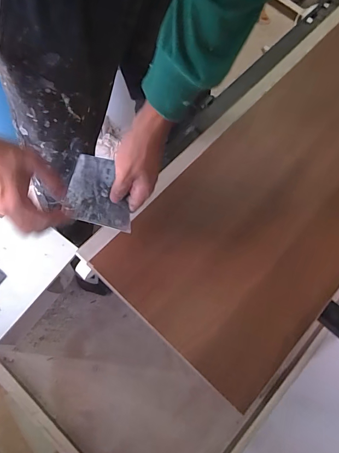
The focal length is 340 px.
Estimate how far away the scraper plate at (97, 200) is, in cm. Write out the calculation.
Edge pixels: (98, 156), (98, 225)
True span: about 10.0 cm
Apparent span = 225 - 156 = 69 px
Depth = focal length * true span / apparent span = 340 * 10.0 / 69 = 49.3 cm
